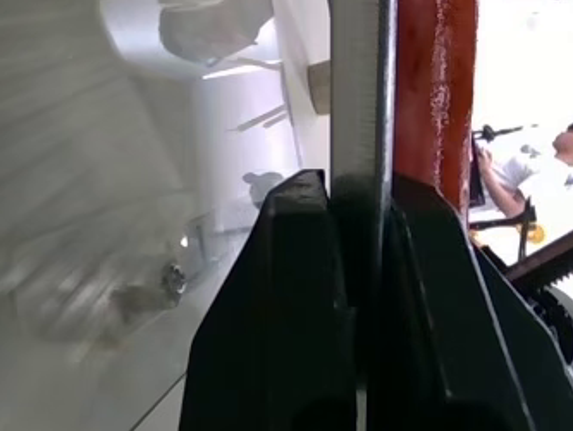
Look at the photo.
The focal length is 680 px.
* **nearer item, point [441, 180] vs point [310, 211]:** point [310, 211]
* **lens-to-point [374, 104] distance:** 7.6 cm
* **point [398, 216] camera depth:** 7.7 cm
